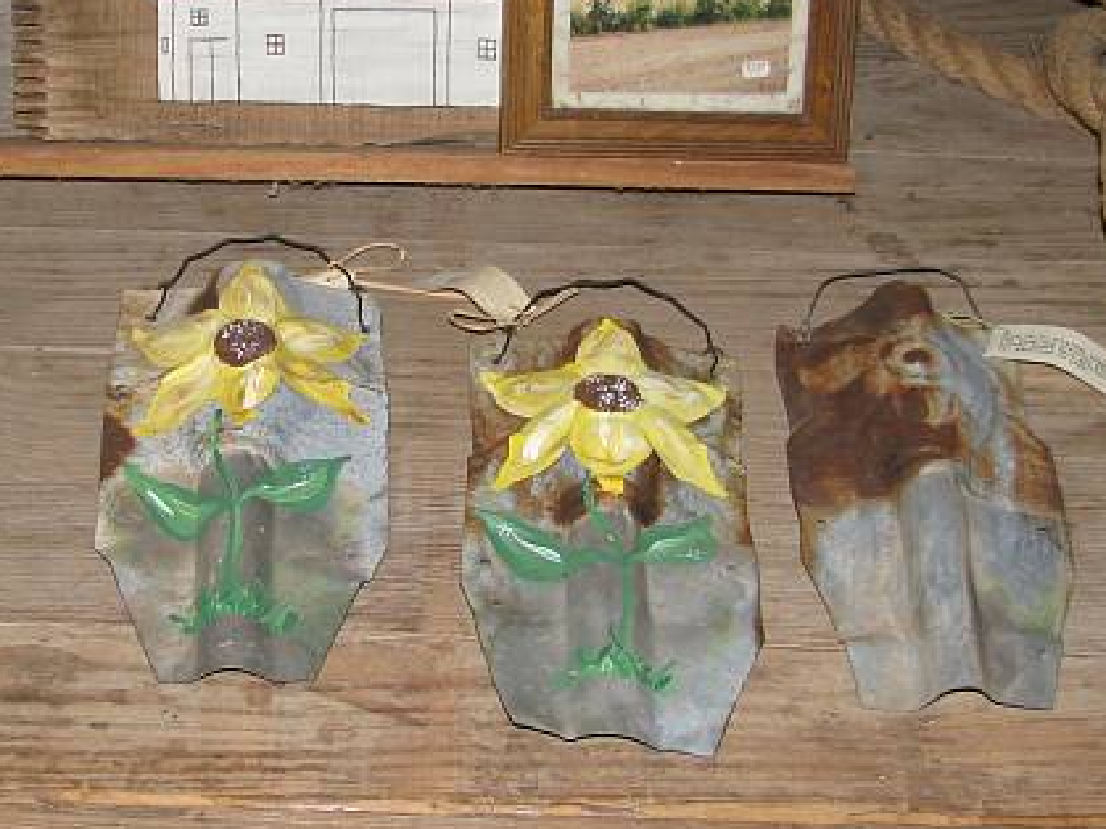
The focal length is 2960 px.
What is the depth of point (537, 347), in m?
1.317
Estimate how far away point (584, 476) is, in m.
1.261
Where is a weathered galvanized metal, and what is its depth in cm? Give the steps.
Pixel: (600, 547)
Edge pixels: (579, 326), (648, 743)
Apparent span = √((648 − 579)² + (743 − 326)²) = 423 px
Physical span ≈ 17.7 cm
Distance = focal length × physical span / apparent span = 2960 × 17.7 / 423 = 123.9 cm
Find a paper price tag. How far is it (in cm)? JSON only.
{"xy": [1067, 357], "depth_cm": 130.3}
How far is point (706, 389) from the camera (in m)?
1.290
